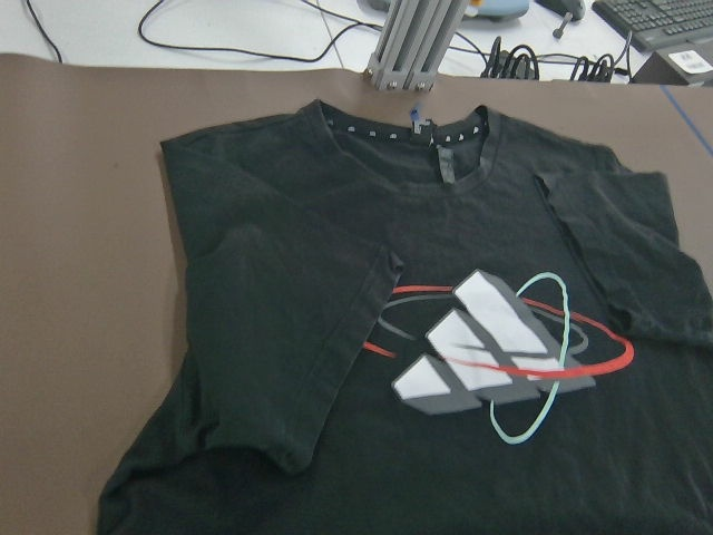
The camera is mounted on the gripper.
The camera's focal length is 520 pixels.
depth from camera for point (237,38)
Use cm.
It's about 68.2 cm away.
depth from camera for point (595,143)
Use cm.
It's about 58.4 cm away.
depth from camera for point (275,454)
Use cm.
It's about 31.4 cm away.
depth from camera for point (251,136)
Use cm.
It's about 44.8 cm away.
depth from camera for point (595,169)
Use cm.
It's about 54.9 cm away.
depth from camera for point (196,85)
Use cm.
It's about 47.2 cm away.
